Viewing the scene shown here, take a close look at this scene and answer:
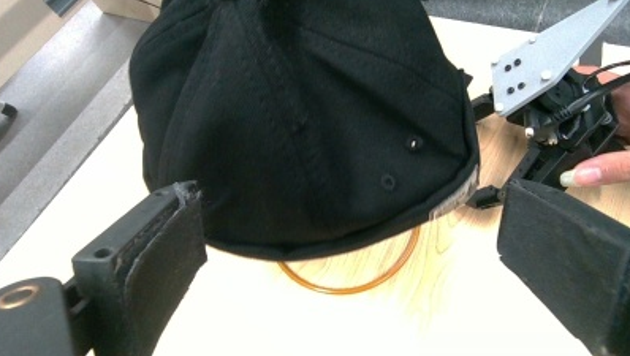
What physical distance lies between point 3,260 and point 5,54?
0.983 meters

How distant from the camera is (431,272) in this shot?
306 mm

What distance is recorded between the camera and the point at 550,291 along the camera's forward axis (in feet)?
0.262

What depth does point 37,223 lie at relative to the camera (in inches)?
17.47

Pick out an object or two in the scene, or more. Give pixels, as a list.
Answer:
- cap (304, 111)

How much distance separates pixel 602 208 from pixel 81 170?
601mm

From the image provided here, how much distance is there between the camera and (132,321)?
0.063 meters

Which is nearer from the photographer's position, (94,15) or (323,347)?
(323,347)

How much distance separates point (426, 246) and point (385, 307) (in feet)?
0.222

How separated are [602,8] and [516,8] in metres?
1.340

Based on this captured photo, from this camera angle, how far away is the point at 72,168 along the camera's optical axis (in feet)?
4.134

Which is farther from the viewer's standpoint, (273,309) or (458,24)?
(458,24)

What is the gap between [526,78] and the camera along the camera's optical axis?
0.770ft

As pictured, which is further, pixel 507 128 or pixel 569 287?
pixel 507 128

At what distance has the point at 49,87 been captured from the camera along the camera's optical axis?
1.508 metres

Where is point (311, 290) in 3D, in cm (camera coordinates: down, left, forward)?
(10.6, 0.4, 32.4)

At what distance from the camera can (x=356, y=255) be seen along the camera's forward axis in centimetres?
32.9

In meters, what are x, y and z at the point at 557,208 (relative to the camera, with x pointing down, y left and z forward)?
(0.007, -0.054, 0.076)
